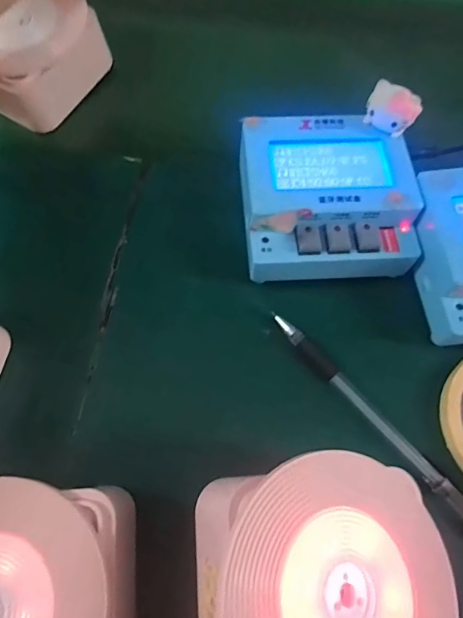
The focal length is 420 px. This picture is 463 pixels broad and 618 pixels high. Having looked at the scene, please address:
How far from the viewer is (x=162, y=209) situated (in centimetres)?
32.2

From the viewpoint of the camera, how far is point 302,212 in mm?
239

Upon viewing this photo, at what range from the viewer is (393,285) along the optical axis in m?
0.270

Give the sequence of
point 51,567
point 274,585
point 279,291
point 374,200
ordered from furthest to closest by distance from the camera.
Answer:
point 279,291, point 374,200, point 51,567, point 274,585

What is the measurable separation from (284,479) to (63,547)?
0.100 m

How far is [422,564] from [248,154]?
0.229m

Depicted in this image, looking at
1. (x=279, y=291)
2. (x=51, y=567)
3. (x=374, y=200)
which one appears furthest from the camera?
(x=279, y=291)

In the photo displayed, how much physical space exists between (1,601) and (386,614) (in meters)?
0.155

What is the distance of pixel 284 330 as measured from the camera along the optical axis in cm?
26.0

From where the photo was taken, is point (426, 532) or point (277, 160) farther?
point (277, 160)

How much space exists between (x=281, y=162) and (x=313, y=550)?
20.7 cm

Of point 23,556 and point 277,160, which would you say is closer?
point 23,556

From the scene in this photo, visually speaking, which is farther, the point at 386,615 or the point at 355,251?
the point at 355,251

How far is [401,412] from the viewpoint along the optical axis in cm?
24.4

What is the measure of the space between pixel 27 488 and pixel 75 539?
0.032 meters

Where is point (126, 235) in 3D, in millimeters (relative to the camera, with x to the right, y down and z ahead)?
(-72, -50, 292)

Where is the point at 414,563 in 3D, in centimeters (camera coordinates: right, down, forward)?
(7.5, 10.5, 17.5)

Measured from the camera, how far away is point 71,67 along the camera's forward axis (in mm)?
323

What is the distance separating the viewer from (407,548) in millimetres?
177

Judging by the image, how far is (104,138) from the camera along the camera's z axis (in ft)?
1.247

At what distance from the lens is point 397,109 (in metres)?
0.249

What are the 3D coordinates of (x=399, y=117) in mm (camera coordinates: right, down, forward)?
(99, -113, 250)

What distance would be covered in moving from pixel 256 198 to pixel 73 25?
207 mm
